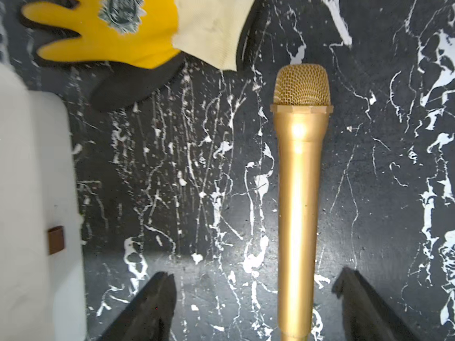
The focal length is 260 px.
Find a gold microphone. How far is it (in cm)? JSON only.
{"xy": [299, 200], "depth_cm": 21.1}
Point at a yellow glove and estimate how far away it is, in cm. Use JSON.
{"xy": [119, 13], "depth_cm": 23.6}
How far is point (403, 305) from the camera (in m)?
0.238
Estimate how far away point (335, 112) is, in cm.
23.6
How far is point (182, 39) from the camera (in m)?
0.223
